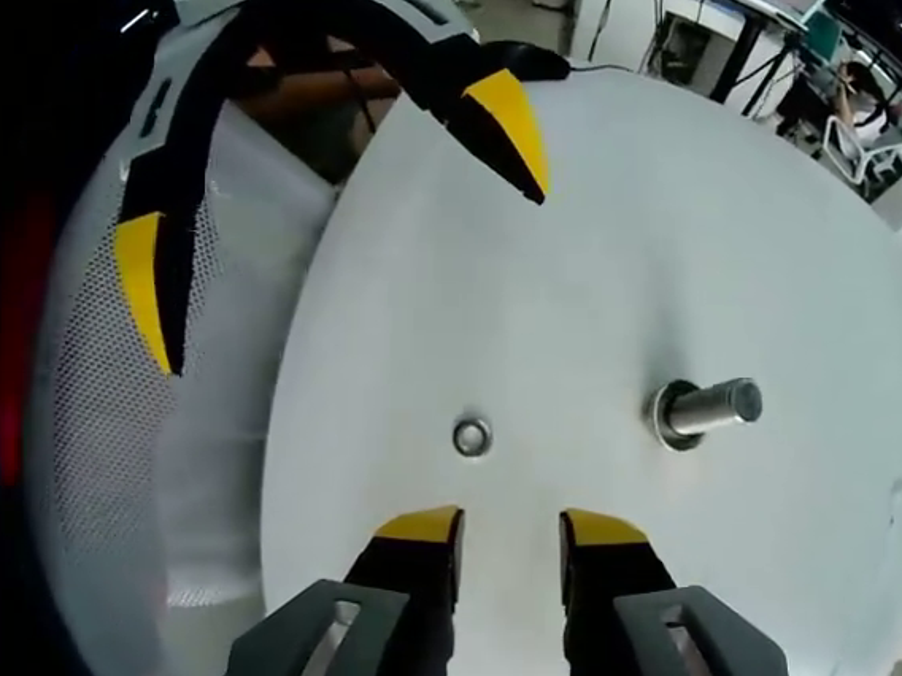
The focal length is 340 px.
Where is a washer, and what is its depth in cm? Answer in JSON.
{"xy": [472, 440], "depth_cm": 15.8}
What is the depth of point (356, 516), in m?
0.148
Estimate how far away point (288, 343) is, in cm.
17.0
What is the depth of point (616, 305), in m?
0.176
